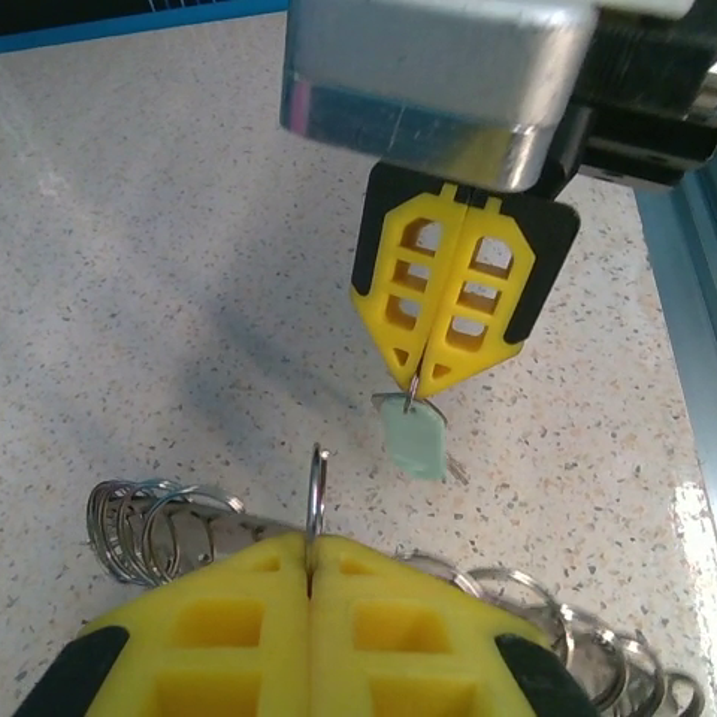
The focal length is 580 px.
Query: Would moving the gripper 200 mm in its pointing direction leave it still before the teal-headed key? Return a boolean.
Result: False
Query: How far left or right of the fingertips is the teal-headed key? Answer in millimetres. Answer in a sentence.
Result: The lateral offset of the teal-headed key from the gripper fingertips is 35 mm right.
